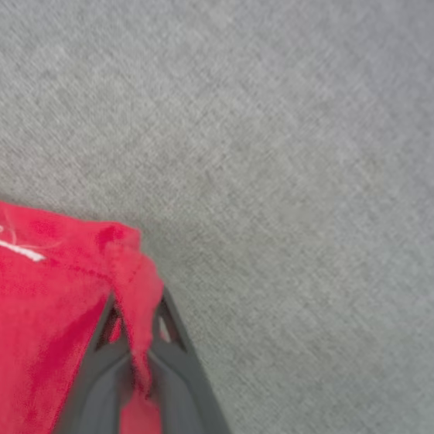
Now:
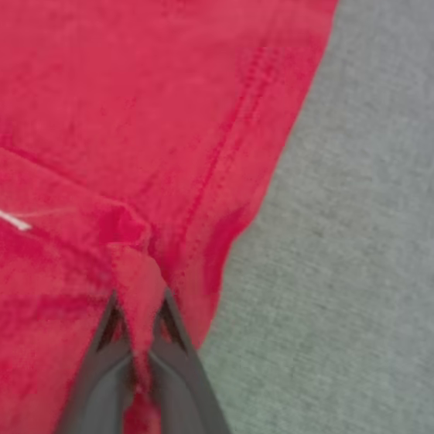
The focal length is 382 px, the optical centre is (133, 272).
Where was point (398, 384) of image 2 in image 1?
out of view
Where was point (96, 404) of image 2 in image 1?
on the gripper
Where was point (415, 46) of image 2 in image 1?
[429, 428]
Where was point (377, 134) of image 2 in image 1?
out of view
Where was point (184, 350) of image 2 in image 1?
on the gripper
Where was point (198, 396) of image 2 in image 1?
on the gripper
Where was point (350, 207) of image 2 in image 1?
out of view
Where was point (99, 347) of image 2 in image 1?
on the gripper
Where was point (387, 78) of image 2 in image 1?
out of view
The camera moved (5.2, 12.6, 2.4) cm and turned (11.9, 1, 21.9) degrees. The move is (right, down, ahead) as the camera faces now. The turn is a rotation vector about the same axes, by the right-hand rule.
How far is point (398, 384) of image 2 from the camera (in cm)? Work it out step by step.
In image 1: out of view, so can't triangulate
Depth by eye: about 11.0 cm
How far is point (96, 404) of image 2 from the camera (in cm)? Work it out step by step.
In image 1: it moves with the camera, so can't triangulate
Depth by eye: about 6.8 cm
